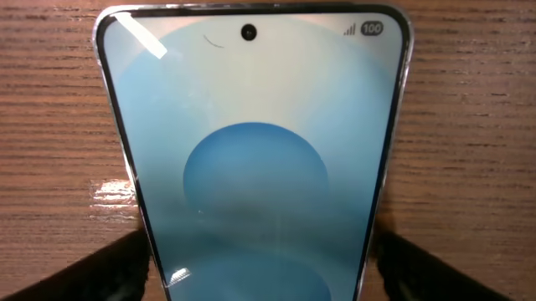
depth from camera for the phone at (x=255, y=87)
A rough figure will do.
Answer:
6 centimeters
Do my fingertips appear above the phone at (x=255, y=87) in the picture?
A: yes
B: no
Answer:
B
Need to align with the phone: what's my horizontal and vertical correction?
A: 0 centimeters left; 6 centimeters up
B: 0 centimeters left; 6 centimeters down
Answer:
A
